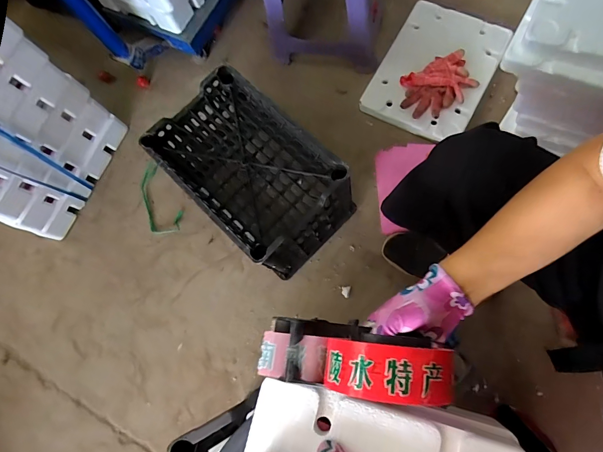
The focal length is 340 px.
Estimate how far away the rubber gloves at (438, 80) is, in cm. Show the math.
Endpoints: (400, 107), (467, 70)
Real size ≈ 18.4 cm
Size in the image = √((467 − 400)² + (107 − 70)²) = 77 px
Depth = focal length × real size / size in the image = 340 × 18.4 / 77 = 81.2 cm
